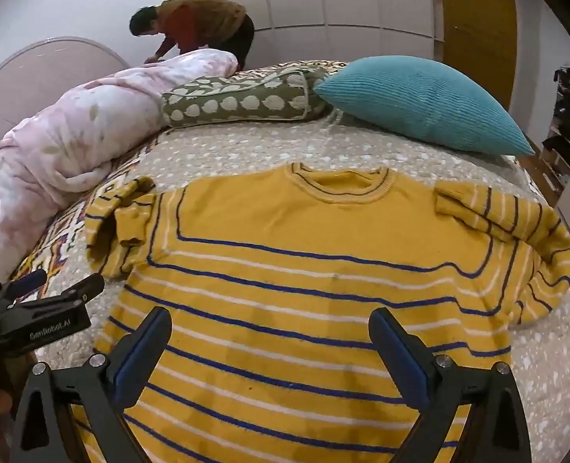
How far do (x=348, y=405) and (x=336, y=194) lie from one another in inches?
9.11

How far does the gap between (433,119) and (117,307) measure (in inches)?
21.26

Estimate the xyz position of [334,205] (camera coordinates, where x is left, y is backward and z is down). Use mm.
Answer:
(-59, -284, -31)

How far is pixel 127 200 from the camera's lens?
307mm

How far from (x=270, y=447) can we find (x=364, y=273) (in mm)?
174

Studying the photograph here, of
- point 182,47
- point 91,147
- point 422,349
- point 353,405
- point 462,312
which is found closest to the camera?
point 422,349

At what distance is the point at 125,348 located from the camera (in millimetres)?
71

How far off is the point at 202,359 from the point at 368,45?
6.763 feet

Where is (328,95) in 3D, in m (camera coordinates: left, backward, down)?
(-0.079, -0.371, -0.236)

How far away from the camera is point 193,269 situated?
9.69 inches

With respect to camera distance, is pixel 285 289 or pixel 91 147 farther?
pixel 91 147

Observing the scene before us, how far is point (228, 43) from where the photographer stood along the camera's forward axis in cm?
104.4

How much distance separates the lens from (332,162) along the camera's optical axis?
36.3 cm

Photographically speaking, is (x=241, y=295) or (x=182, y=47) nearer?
(x=241, y=295)

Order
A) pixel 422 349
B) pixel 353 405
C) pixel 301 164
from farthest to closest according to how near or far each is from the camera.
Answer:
pixel 301 164
pixel 353 405
pixel 422 349

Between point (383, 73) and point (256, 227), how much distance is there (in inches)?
13.96

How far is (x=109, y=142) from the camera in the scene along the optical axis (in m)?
0.447

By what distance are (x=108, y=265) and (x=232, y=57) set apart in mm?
1163

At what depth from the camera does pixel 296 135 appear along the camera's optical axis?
436 mm

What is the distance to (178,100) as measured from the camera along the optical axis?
0.501 m

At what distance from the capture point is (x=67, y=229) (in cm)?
35.9

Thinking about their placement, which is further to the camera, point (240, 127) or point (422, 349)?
point (240, 127)

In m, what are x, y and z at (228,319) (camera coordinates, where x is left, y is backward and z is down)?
(0.051, -0.207, 0.080)
